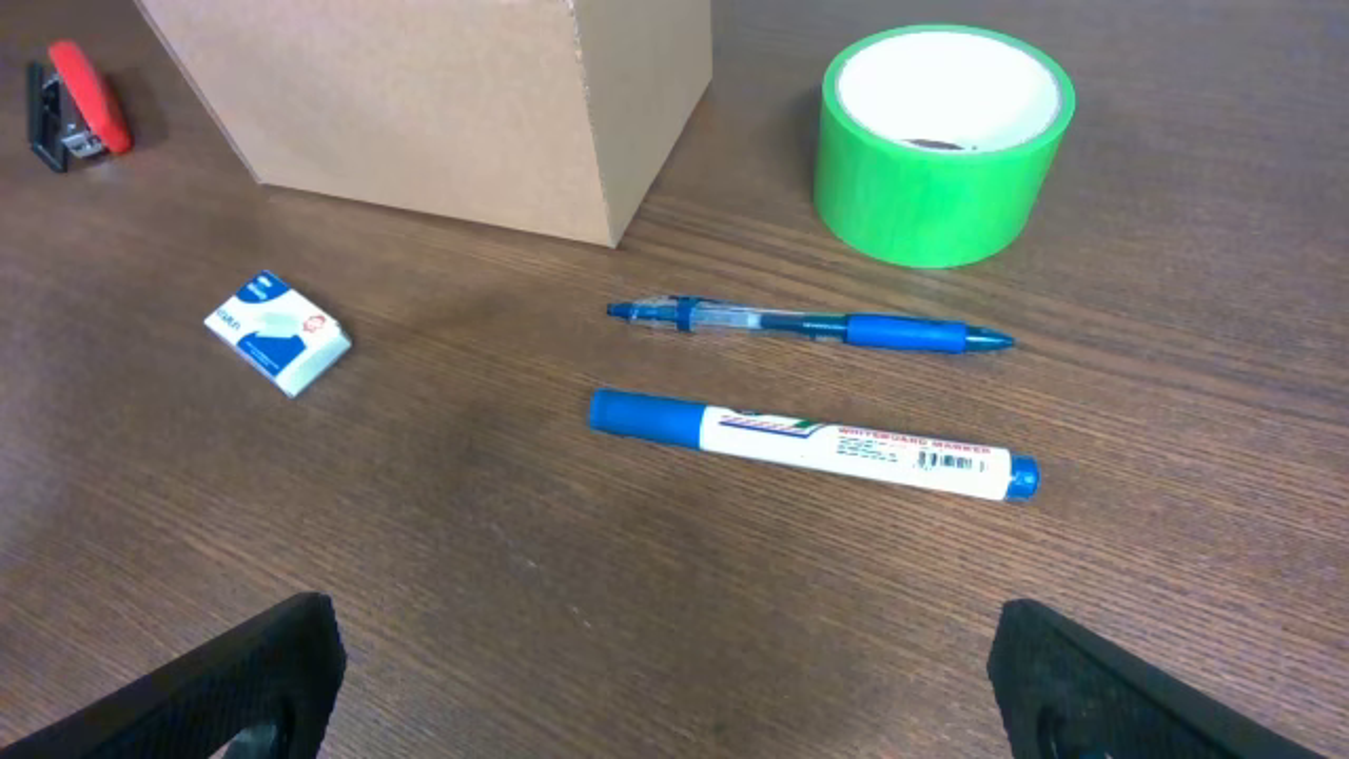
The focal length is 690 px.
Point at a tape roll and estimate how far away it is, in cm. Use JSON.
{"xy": [949, 98], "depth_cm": 29.1}
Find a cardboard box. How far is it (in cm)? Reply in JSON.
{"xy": [490, 112], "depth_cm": 24.6}
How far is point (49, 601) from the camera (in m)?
0.22
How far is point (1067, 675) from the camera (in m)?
0.08
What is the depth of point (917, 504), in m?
0.21
